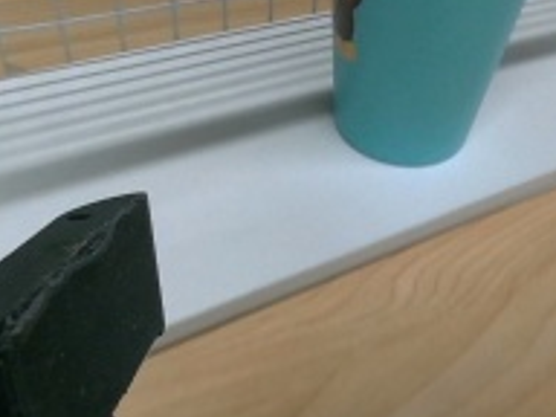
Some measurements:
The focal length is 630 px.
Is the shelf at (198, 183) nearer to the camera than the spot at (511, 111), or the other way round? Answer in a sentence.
In the comparison between the spot at (511, 111) and the shelf at (198, 183), the closer to the camera is the shelf at (198, 183).
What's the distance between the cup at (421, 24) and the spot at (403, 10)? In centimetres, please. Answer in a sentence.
distance from the cup at (421, 24) to the spot at (403, 10) is roughly 0.8 cm
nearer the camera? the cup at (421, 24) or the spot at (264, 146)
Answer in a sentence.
In this photo, of the cup at (421, 24) and the spot at (264, 146), the one closer to the camera is the cup at (421, 24).
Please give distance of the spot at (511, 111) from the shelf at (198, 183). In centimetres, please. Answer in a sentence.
The 3D distance between the spot at (511, 111) and the shelf at (198, 183) comes to 15.5 cm.
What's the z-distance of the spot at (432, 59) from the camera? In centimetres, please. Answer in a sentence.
Relative to the camera, the spot at (432, 59) sits at a depth of 22.5 cm.
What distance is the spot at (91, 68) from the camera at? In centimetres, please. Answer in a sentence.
The camera is separated from the spot at (91, 68) by 30.6 cm.
